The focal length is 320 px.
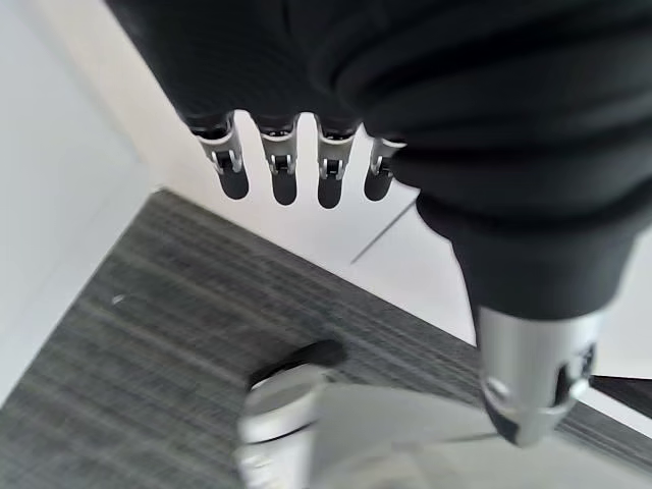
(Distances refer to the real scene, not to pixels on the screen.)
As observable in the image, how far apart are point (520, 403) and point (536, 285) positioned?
0.042m

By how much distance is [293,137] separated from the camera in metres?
0.152

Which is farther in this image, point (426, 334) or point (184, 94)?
point (426, 334)

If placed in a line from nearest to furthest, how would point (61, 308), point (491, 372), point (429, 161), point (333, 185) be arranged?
1. point (429, 161)
2. point (491, 372)
3. point (333, 185)
4. point (61, 308)

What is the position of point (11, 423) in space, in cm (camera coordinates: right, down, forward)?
(-56.1, 28.3, 54.9)

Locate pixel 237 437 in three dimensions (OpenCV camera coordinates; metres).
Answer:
(-0.171, 0.317, 0.577)

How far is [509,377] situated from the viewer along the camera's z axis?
85 mm

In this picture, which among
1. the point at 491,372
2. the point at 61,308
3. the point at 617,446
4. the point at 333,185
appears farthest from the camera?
the point at 617,446

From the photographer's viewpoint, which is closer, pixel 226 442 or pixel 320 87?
pixel 320 87

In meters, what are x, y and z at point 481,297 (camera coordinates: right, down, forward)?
(0.036, 0.009, 0.077)

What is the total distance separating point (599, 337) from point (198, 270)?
677 millimetres

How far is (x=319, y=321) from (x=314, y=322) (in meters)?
0.010

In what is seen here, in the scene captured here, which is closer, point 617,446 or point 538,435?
point 538,435

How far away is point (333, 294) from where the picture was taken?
654 mm

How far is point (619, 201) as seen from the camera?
0.055m

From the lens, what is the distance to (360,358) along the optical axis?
63.2 cm

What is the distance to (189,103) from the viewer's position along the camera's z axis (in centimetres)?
8.6

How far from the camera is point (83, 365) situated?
1.899ft

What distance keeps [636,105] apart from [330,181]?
15.2cm

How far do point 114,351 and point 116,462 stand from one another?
0.188 metres

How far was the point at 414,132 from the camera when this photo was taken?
0.210 ft

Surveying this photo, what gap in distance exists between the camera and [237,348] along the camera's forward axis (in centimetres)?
61.2

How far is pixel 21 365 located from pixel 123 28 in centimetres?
65.7
